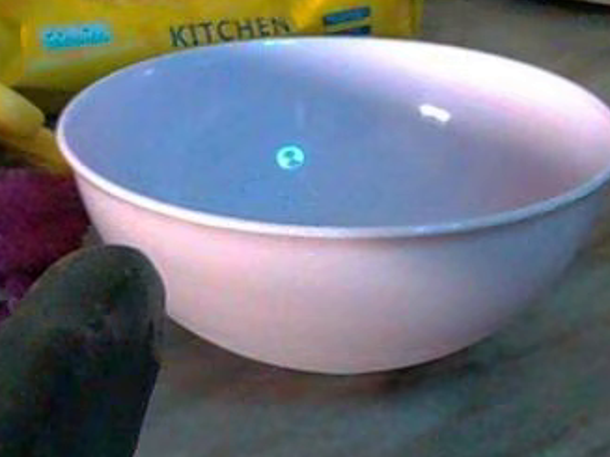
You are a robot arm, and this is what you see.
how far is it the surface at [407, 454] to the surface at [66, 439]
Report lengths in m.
0.122
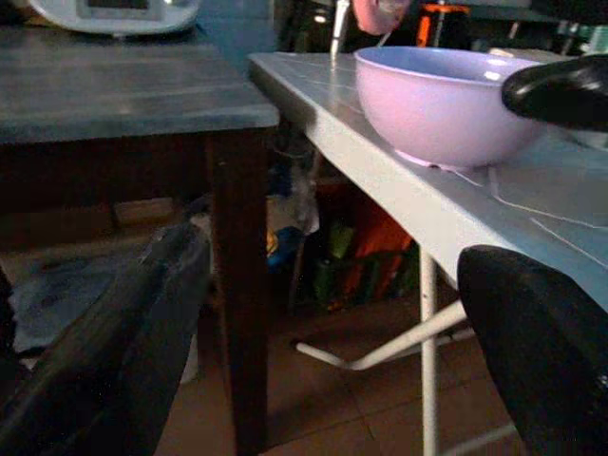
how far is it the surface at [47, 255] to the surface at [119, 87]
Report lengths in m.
0.629
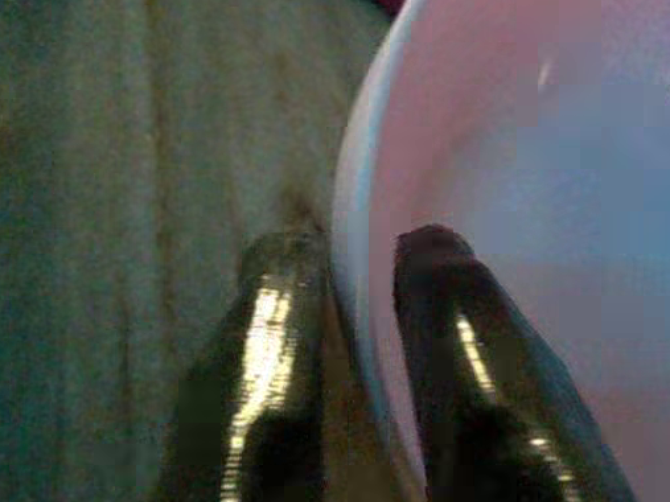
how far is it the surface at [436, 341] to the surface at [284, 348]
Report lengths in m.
0.020
